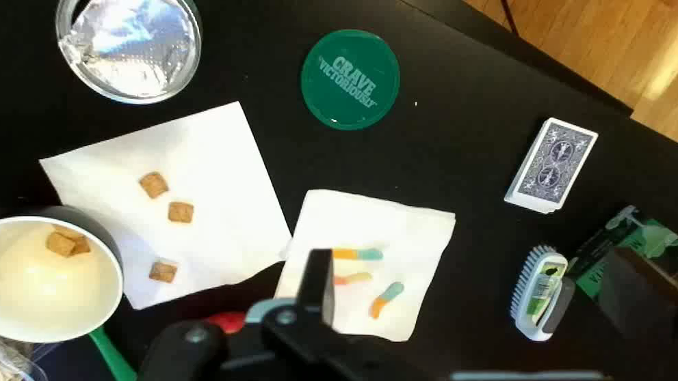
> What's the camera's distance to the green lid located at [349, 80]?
44.0 centimeters
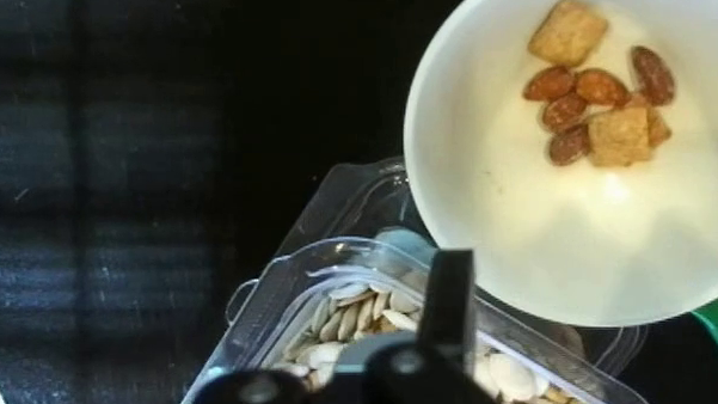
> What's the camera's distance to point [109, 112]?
33.5 centimeters
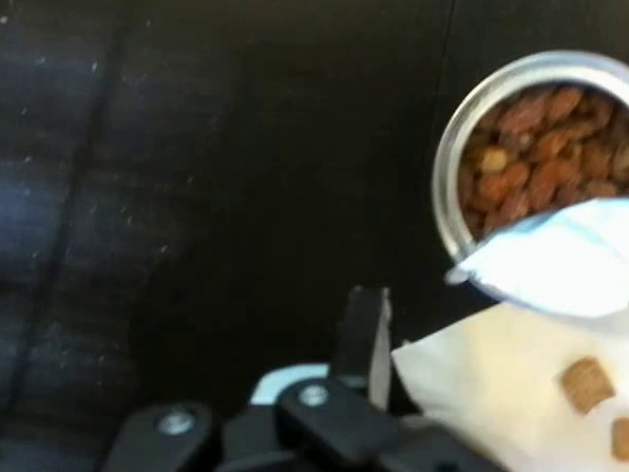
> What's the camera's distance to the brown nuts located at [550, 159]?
29.5 centimeters
